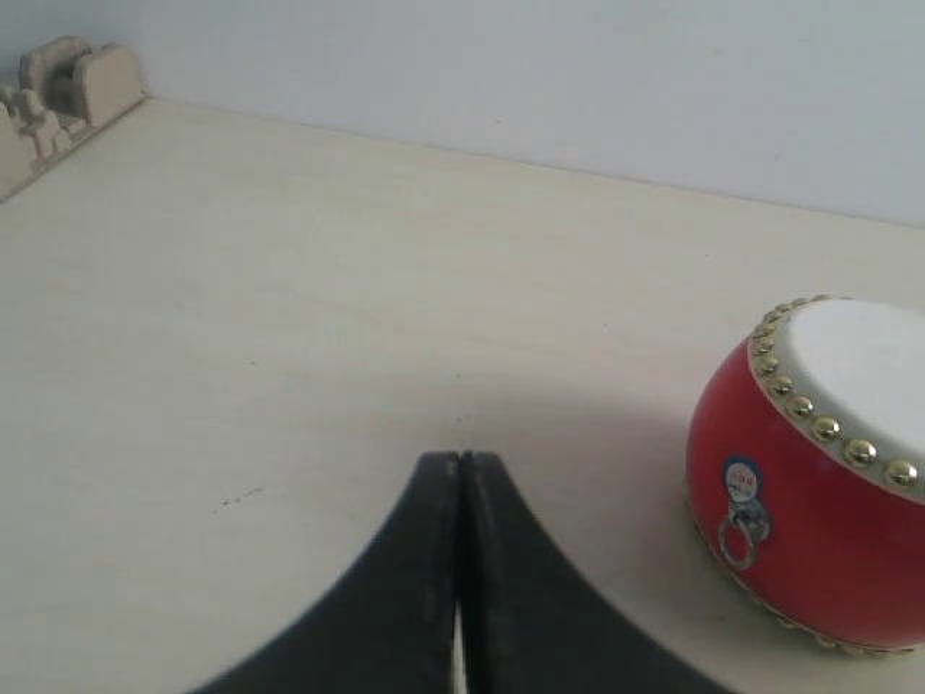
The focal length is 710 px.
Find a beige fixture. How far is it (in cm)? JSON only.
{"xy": [58, 94], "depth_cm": 59.7}
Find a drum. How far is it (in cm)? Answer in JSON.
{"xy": [817, 499], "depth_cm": 25.9}
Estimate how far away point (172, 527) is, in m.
0.31
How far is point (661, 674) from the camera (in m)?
0.06
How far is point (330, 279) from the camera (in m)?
0.48
